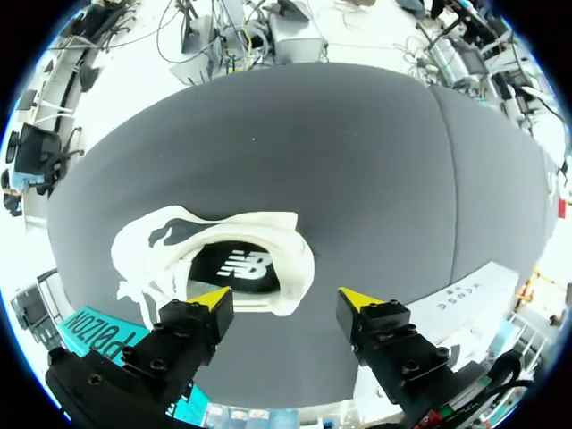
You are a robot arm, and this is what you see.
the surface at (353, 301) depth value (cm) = 8.6
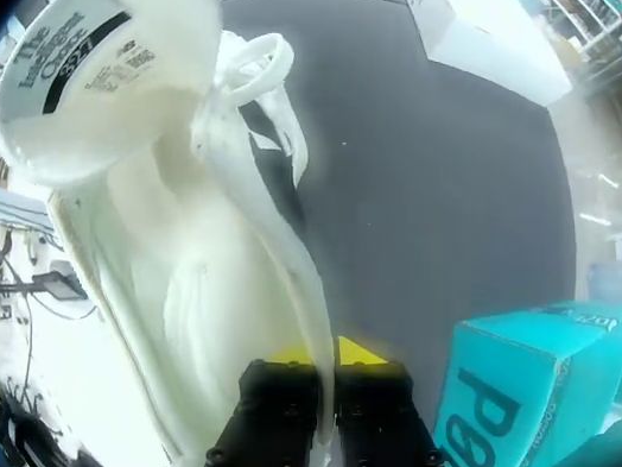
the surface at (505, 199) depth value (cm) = 26.4
